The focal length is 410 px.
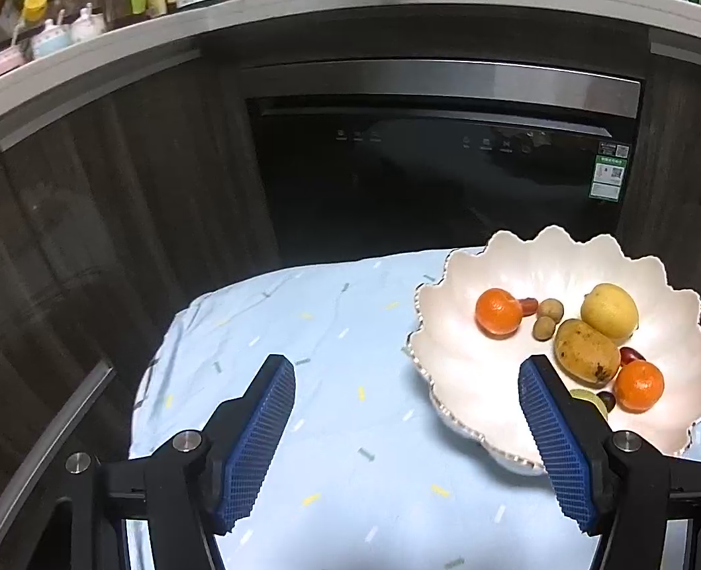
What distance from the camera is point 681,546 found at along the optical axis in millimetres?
180

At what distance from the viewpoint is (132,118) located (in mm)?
463

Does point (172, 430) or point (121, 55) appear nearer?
point (172, 430)

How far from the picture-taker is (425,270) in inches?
18.75

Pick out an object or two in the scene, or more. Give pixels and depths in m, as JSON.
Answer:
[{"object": "light blue cloth-covered table", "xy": [344, 335], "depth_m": 0.416}]

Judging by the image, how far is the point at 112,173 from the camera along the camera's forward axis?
0.457 m

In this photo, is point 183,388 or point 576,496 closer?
point 576,496

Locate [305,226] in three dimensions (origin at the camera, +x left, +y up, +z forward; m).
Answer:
(0.083, 0.105, 0.733)

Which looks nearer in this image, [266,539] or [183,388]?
[266,539]

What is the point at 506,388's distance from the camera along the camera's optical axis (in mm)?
332

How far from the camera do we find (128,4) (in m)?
0.538

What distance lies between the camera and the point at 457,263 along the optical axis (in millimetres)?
386

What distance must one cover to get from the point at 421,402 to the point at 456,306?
0.099 metres

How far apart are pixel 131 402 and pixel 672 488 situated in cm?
65.3

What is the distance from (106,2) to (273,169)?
497 millimetres

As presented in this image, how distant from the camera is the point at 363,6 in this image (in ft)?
1.357

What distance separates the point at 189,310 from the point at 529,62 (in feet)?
1.674

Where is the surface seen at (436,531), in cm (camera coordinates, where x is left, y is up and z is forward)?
(-5.6, -18.3, 25.4)
